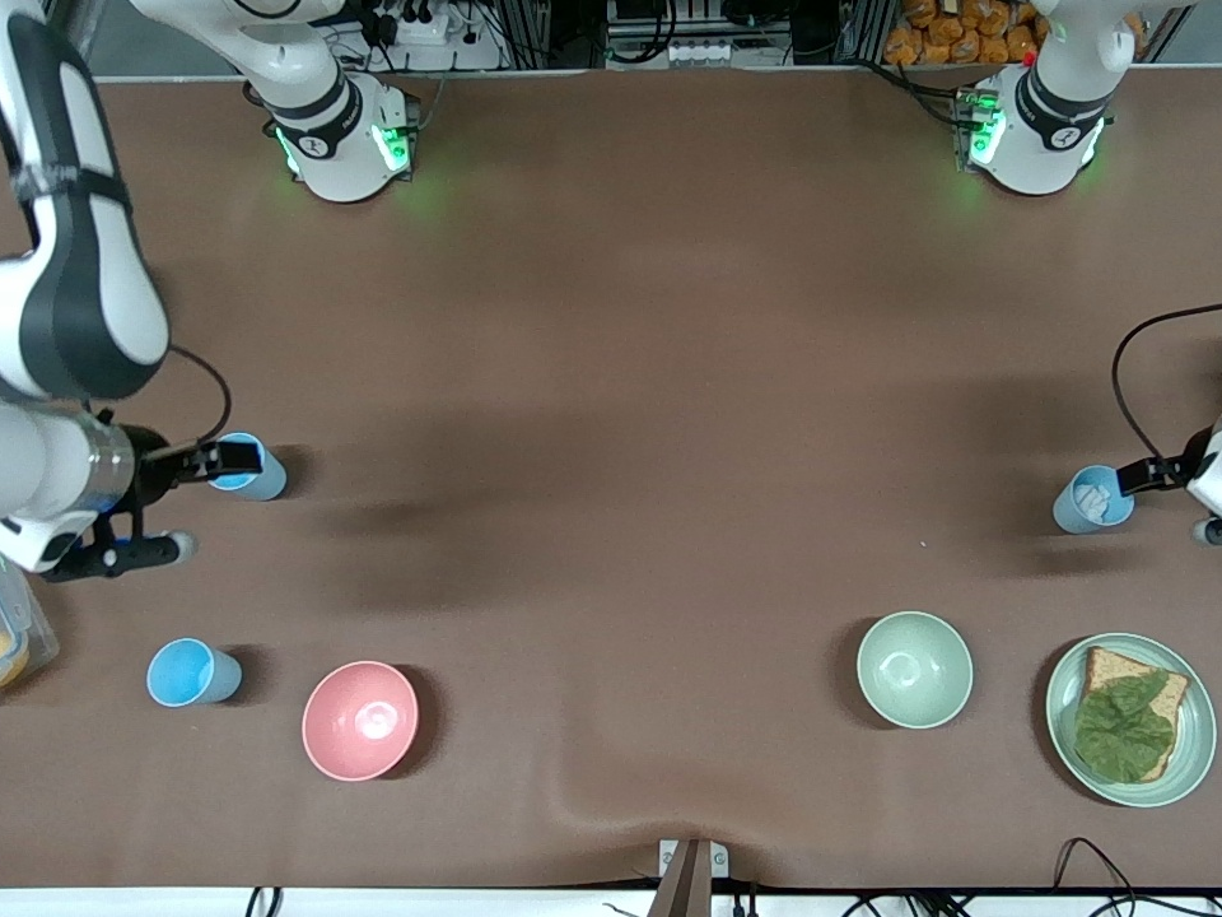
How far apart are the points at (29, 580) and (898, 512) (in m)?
1.13
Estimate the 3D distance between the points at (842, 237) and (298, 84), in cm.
76.0
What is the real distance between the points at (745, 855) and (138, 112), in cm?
142.9
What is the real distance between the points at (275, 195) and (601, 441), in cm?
65.2
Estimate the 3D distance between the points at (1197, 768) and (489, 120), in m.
1.32
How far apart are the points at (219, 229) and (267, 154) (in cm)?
14.4
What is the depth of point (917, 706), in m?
1.00
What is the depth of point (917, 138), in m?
1.30
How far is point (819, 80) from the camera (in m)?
1.34
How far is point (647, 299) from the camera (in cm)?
121.1
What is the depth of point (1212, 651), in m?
1.02
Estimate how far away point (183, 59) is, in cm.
240.4
